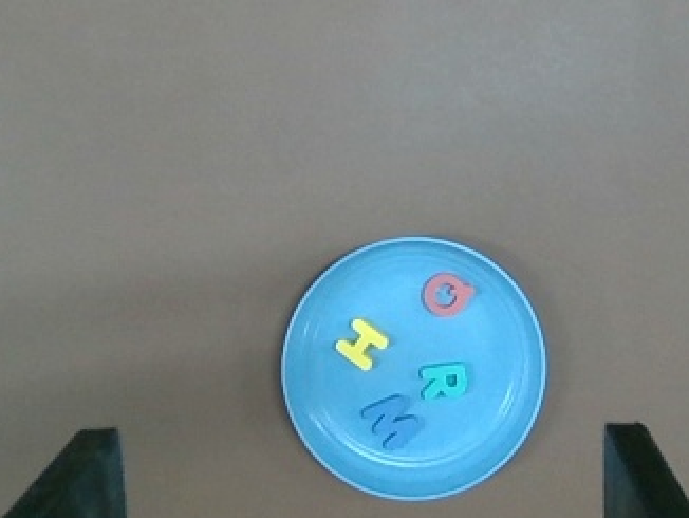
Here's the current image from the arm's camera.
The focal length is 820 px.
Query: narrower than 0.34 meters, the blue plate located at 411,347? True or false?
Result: True
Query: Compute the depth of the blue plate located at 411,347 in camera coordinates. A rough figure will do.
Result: 0.63 meters
